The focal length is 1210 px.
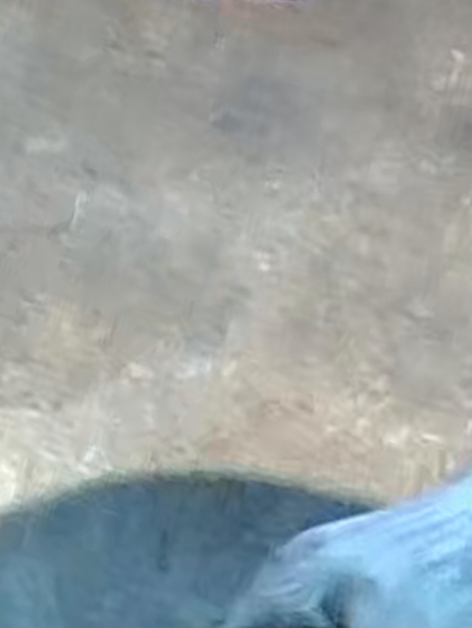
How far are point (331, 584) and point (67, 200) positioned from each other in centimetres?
32.7

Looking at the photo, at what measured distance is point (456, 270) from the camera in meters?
0.671

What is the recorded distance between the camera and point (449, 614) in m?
0.377

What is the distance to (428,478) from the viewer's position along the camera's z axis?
0.615 meters

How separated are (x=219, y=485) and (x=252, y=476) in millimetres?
17

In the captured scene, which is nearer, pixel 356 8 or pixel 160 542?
pixel 160 542

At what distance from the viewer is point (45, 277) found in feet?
2.083

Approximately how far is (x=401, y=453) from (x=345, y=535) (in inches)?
8.88

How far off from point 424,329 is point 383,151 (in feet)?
0.357

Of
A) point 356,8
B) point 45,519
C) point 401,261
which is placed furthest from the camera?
point 356,8

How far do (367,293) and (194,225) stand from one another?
3.90 inches

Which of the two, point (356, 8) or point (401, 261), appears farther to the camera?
point (356, 8)

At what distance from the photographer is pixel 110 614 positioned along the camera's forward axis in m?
0.564

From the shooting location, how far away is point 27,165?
2.183 ft

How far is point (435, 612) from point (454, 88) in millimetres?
420

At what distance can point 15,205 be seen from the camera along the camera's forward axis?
2.135 feet

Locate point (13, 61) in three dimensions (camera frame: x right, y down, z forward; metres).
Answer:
(-0.129, -0.146, 0.684)

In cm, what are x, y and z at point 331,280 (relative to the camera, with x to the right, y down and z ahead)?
(5.0, -1.8, 65.4)

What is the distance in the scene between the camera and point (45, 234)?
2.114 feet

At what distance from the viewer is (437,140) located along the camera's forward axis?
27.64 inches

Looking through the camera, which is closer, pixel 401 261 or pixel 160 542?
pixel 160 542

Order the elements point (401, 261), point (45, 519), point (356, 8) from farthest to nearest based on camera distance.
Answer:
1. point (356, 8)
2. point (401, 261)
3. point (45, 519)

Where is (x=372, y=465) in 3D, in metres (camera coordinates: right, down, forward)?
(0.066, 0.074, 0.615)
